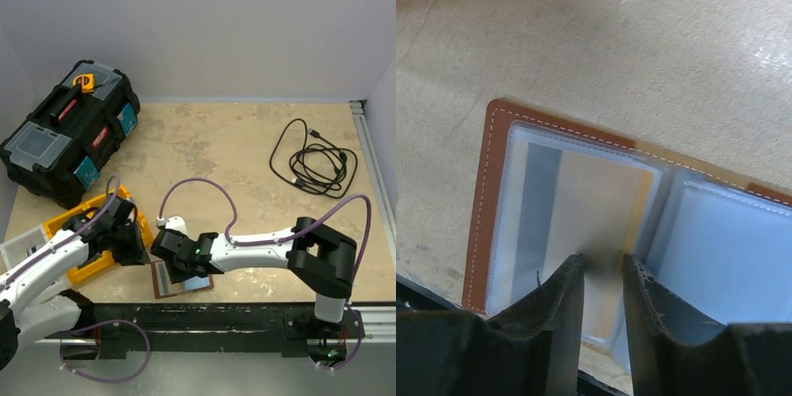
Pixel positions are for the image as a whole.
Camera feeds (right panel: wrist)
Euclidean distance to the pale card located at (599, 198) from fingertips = 0.03 metres
